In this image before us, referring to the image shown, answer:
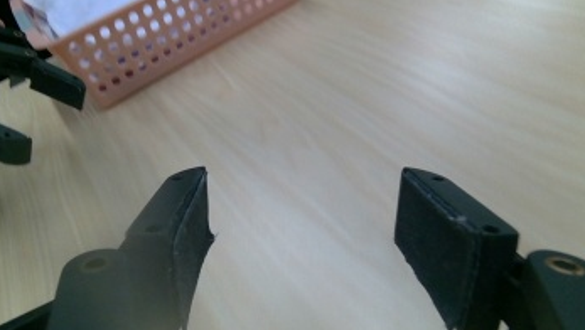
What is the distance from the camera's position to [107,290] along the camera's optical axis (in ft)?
0.19

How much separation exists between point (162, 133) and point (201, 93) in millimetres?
59

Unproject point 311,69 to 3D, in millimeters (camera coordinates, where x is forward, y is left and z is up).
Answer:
(346, -17, 89)

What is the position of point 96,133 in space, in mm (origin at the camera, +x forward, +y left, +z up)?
(342, 189, 30)

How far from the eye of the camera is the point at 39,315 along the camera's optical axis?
6.0cm

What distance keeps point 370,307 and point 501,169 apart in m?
0.12

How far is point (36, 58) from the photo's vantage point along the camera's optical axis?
25.1 cm

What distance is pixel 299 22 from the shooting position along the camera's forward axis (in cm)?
41.3

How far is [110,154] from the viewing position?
1.041 feet

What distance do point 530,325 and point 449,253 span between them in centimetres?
1.8

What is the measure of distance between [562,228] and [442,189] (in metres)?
0.16

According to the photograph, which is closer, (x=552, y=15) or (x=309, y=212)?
(x=309, y=212)

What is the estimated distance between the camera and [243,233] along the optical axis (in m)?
0.24

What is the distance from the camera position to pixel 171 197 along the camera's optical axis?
0.08 metres

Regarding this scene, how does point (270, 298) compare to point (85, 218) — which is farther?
point (85, 218)

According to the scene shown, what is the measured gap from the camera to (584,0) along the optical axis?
0.34m

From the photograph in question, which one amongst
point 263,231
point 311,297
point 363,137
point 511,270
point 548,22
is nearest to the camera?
point 511,270

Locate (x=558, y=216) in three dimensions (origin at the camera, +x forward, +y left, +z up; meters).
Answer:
(0.208, -0.146, -0.028)

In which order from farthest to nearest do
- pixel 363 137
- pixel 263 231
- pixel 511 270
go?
pixel 363 137
pixel 263 231
pixel 511 270

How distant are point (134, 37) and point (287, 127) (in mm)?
182

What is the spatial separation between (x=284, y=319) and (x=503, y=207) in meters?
0.14

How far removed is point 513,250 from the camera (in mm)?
70

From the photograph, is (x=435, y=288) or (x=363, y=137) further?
(x=363, y=137)
